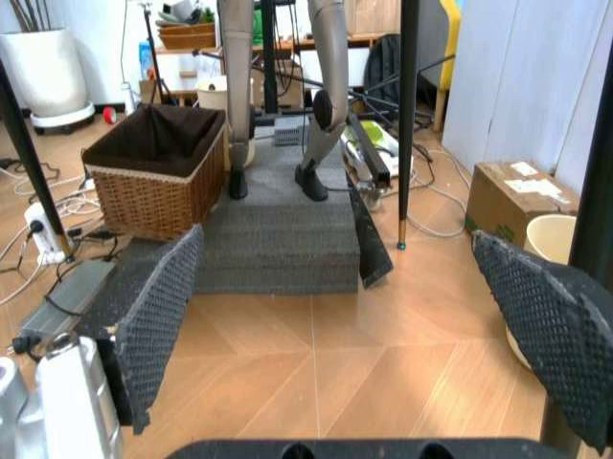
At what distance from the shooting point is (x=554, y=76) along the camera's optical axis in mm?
1088

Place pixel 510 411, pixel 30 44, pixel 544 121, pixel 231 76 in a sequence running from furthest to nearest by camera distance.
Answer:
pixel 30 44
pixel 544 121
pixel 231 76
pixel 510 411

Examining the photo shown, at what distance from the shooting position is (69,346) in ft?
0.214

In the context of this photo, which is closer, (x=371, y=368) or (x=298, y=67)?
(x=371, y=368)

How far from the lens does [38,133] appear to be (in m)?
2.376

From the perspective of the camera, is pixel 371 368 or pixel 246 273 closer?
pixel 371 368

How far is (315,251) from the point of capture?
1.020 meters

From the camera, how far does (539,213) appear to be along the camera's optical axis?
94.8 cm

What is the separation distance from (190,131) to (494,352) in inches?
49.44

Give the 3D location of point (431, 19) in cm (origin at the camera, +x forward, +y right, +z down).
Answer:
(202.2, 83.9, -104.7)

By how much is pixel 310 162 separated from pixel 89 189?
4.118ft

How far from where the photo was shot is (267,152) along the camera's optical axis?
1607 millimetres

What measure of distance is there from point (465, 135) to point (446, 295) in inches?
38.35

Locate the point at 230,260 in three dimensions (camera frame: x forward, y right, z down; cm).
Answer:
(101.9, -23.8, 6.8)

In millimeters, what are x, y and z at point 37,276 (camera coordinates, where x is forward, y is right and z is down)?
(1168, -1005, 125)

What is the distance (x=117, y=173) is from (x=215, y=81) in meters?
0.681

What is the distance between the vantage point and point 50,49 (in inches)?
84.52

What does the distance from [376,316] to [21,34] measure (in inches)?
104.45

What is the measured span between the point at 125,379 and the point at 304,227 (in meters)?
1.046

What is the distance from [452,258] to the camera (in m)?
1.156

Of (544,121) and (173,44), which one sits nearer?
(544,121)

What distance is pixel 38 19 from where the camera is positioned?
2287 millimetres

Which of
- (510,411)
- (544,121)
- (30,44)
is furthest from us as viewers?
(30,44)
